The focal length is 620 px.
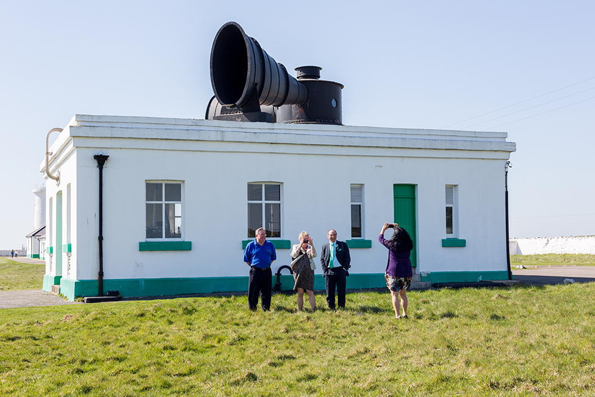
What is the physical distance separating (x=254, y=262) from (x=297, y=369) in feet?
14.1

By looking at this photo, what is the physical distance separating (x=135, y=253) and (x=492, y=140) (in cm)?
1087

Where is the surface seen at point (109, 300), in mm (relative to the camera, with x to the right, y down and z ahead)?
(-4415, 2386, 14555)

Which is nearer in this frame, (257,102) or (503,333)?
(503,333)

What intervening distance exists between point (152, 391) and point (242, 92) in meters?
12.1

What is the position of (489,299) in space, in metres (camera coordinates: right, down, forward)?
(4.13, 2.18, 13.35)

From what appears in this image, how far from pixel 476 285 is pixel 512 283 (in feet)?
3.55

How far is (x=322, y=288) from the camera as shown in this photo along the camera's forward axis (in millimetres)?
16641

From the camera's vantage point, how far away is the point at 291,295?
1479cm

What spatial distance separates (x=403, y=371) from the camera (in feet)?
24.8

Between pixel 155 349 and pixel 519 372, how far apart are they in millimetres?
4999

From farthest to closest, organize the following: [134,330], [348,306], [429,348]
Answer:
1. [348,306]
2. [134,330]
3. [429,348]

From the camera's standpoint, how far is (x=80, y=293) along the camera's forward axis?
48.3 feet

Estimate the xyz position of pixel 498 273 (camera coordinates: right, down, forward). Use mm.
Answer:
(5900, 2190, 18156)

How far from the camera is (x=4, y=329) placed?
400 inches

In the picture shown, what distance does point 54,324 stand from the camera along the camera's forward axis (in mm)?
10711

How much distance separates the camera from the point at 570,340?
841 centimetres

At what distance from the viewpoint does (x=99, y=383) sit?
7387 millimetres

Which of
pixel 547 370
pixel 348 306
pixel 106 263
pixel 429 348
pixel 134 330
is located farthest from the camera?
pixel 106 263

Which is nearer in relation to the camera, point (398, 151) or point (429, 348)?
point (429, 348)

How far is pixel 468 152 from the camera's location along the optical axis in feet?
59.2

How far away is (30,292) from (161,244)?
5500 mm
